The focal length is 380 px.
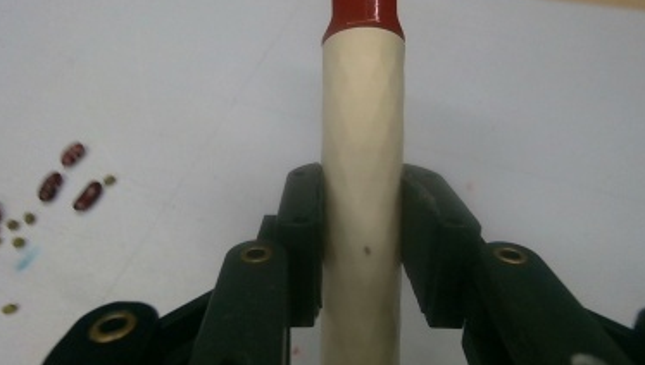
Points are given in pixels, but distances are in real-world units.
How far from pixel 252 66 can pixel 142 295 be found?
14.4 cm

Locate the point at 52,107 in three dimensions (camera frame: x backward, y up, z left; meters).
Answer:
(-0.222, 0.044, 0.158)

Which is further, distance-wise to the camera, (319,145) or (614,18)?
(614,18)

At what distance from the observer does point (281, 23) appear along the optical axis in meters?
0.25

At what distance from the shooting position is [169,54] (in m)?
0.24

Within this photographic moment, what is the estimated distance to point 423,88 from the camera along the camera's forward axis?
0.707 ft

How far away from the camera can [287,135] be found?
20.2 cm

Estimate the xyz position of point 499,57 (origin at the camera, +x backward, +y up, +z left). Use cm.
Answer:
(-22.6, 7.6, -10.8)

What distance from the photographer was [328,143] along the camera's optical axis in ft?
0.32

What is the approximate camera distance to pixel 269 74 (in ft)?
0.75

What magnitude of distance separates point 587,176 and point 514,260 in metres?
0.14

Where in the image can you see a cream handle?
(361, 100)

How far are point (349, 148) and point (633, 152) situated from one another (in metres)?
0.18

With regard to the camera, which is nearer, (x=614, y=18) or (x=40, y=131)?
(x=40, y=131)

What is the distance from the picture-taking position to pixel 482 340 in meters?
0.07

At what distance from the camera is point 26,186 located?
0.632ft

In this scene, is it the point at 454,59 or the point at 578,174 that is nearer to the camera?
the point at 578,174

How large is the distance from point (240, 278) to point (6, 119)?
0.23 metres
